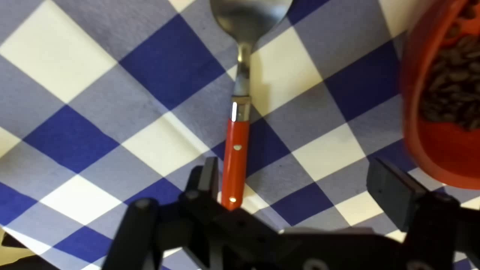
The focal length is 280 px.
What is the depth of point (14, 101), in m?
0.161
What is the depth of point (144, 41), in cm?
15.0
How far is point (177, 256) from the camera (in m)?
0.278
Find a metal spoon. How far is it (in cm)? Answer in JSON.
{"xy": [247, 18], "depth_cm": 14.8}
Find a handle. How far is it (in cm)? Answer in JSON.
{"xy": [239, 123], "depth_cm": 17.6}
